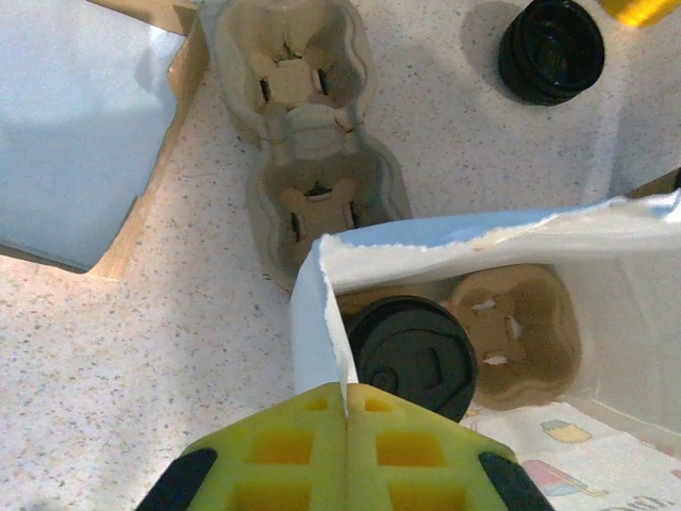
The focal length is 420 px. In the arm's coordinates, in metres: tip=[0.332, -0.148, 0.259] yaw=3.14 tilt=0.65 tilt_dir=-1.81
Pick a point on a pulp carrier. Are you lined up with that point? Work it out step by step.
Pulp carrier: at (516, 330)
Spot straight below the gripper: (293, 345)
Gap right in the image ~ 0.174 m
Gap up in the image ~ 0.013 m
Image right, in the arm's axes = (cos(yaw), sin(yaw)) = (cos(3.14), sin(3.14)) = (-1.000, 0.002)
Image up, in the arm's axes = (-sin(yaw), cos(yaw)) = (-0.002, -1.000)
Move = gap right * image right + gap up * image up = 0.174 * (-1.000, 0.002) + 0.013 * (-0.002, -1.000) = (-0.174, -0.013) m
Goal = tip + move = (0.332, -0.148) + (-0.174, -0.013) = (0.158, -0.161) m
Length of the move = sqrt((-0.174)**2 + (-0.013)**2) = 0.174 m
Lined up (within 0.02 m)? 0.174 >= 0.02, so no
